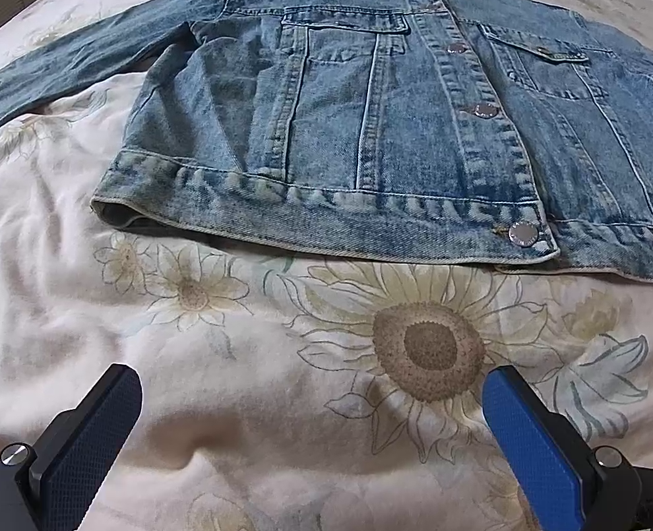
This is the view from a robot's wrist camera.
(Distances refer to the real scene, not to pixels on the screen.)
Measured point to point, the spot at (x=74, y=263) and the spot at (x=31, y=169) are 12.2 cm apart.
From the lens, the spot at (x=357, y=14) is about 36.8 cm away.
Out of the spot at (x=405, y=95) and the spot at (x=90, y=483), closest to the camera is the spot at (x=90, y=483).
Along the camera's viewing axis, the spot at (x=466, y=18) is 37.2 cm out.
The depth of the spot at (x=31, y=169) is 24.3 cm.
The spot at (x=74, y=263) sits 19.4 cm from the camera.
